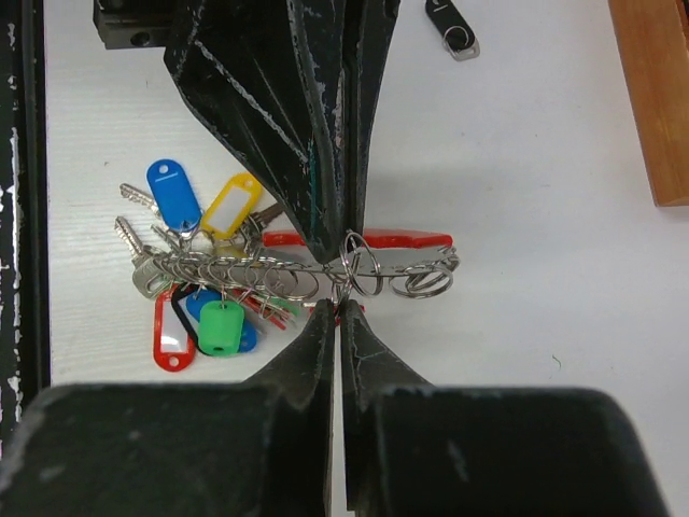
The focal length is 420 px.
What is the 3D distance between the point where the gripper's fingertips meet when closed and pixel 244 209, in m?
0.130

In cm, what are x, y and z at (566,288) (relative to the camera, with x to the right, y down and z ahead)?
(15.2, 1.9, 28.6)

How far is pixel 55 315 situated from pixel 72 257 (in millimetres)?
33

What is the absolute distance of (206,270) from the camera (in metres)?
0.234

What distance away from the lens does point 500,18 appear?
12.43 inches

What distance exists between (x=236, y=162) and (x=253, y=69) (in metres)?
0.143

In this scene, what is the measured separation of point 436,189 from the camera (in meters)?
0.283

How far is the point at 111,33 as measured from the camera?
0.121 meters

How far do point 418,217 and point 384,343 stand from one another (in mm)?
85

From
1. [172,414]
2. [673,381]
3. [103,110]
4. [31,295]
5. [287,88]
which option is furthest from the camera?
[673,381]

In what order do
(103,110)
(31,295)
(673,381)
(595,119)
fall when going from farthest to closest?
(595,119) → (673,381) → (103,110) → (31,295)

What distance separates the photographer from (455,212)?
28.2cm

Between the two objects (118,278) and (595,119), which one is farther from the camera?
(595,119)

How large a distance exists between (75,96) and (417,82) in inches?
8.71

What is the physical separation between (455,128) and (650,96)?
0.493 ft

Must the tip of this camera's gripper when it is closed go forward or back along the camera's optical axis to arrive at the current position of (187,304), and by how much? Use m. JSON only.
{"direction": "forward", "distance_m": 0.086}

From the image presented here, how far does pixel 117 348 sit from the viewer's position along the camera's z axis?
23.6cm

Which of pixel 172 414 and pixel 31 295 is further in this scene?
pixel 31 295

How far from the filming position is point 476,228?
0.283 m

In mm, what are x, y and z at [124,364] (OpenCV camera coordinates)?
(-124, 59, 235)

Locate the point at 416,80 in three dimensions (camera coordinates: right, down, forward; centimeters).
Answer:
(5.1, -12.7, 29.5)

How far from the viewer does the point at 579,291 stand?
0.287m

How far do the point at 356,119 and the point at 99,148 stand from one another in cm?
20.2

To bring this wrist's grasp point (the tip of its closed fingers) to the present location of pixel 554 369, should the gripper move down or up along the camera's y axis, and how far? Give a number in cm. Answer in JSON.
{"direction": "down", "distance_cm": 5.5}

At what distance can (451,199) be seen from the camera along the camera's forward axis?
283mm

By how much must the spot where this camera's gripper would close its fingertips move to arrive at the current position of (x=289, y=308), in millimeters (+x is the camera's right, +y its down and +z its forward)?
(-31, 12, 97)

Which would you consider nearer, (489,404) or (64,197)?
(489,404)
